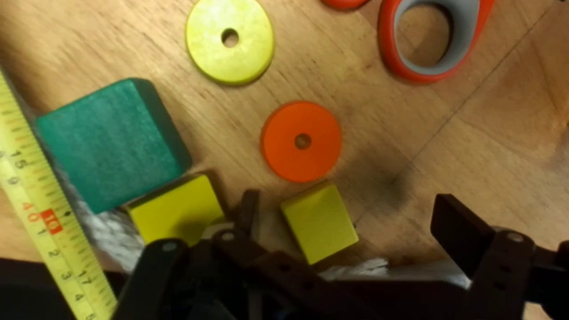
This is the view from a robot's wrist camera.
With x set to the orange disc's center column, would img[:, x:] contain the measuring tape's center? no
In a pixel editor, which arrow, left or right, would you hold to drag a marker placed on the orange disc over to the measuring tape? left
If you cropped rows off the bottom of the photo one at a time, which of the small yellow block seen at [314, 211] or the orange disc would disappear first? the small yellow block
